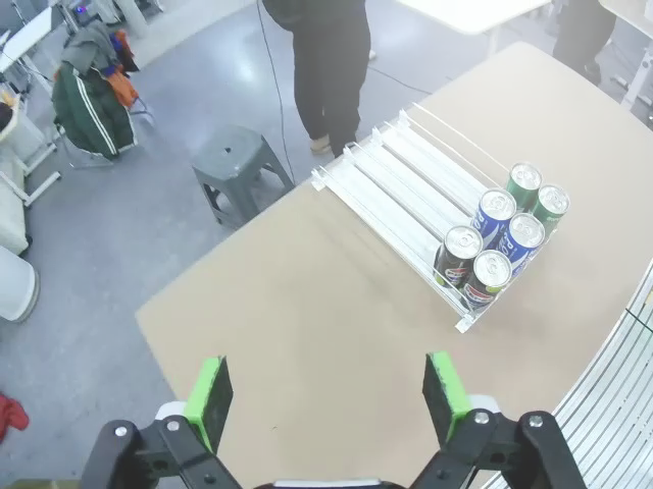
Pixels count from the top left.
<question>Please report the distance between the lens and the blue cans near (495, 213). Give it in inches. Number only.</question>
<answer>17.9</answer>
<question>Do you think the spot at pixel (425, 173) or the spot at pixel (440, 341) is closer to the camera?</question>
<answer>spot at pixel (440, 341)</answer>
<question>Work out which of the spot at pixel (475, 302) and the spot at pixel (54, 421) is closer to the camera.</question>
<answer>spot at pixel (475, 302)</answer>
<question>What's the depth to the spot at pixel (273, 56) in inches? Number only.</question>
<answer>91.2</answer>
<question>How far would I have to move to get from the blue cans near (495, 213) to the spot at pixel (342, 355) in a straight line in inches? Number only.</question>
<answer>12.0</answer>
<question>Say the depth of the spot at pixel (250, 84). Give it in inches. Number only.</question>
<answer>86.9</answer>
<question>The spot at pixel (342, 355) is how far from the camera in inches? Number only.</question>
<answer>21.3</answer>
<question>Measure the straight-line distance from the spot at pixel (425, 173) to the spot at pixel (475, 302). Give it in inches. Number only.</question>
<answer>10.8</answer>
